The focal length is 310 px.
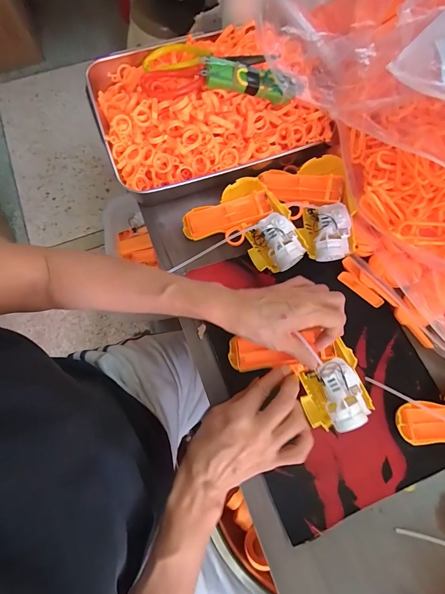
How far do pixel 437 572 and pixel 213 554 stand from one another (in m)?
0.287

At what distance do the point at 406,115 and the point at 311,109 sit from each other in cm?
12.5

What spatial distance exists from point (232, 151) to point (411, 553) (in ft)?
1.611

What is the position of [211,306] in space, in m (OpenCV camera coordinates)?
(-0.011, 0.009, 0.310)

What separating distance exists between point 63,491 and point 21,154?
57.59 inches

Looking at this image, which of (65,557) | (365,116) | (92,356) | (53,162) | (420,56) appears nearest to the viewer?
(65,557)

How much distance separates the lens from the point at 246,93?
0.391 meters

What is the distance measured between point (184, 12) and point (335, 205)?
32.31 inches

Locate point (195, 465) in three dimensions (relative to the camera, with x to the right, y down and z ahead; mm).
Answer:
(-26, 160, 295)

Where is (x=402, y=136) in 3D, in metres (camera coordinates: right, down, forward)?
(0.185, -0.166, 0.319)

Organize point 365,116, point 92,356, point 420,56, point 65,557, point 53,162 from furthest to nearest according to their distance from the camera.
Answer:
point 53,162 → point 92,356 → point 365,116 → point 420,56 → point 65,557

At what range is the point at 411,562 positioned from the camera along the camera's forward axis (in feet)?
1.044

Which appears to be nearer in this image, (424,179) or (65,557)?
(65,557)

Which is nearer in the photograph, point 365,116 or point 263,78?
point 365,116

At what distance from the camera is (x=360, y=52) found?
34.4 centimetres

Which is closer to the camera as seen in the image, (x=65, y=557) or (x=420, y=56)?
(x=65, y=557)

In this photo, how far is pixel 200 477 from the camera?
291mm

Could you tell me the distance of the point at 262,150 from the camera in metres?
0.400

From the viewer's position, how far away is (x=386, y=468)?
34.3 cm

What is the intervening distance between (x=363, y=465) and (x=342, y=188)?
32.7cm

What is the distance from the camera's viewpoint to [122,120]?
0.399 m

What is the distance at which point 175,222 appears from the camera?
0.431 meters

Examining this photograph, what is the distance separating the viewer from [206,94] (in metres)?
0.387
